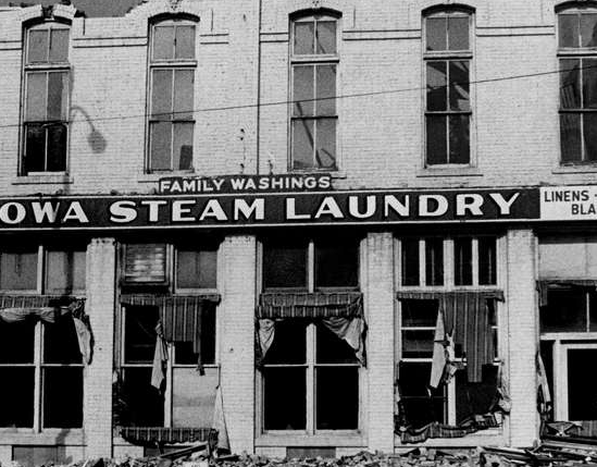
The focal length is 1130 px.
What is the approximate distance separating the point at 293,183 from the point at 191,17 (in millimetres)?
3862

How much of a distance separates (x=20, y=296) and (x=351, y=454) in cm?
693

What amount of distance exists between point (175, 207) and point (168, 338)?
8.01 feet

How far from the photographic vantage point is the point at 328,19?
21758 millimetres

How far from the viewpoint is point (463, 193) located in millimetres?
20753

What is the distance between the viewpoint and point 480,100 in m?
21.2

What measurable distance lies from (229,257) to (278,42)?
4194 millimetres

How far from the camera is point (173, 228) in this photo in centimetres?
2121

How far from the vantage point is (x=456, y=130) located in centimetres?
2134

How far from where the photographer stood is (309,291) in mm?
21214

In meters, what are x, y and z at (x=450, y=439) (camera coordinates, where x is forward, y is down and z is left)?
(20.60, 3.71, -2.74)

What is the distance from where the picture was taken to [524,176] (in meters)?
21.0

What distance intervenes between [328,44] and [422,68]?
6.06 ft

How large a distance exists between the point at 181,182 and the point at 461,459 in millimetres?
7196

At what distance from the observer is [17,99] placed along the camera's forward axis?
21933 millimetres

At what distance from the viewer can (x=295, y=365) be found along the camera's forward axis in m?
21.2

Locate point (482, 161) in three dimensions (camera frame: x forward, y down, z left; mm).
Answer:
(21059, -1325, -3388)

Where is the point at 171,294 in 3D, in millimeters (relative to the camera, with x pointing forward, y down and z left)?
(21390, 1151, 2406)
